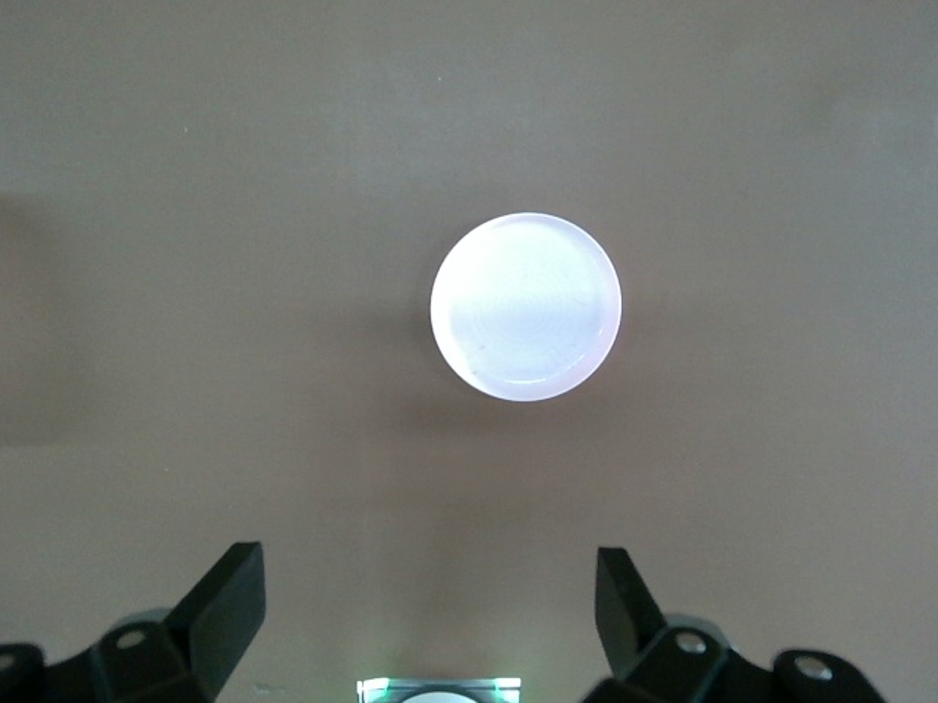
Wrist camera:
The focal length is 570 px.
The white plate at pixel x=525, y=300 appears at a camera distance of 56.2 cm.
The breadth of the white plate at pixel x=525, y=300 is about 18.5 cm.
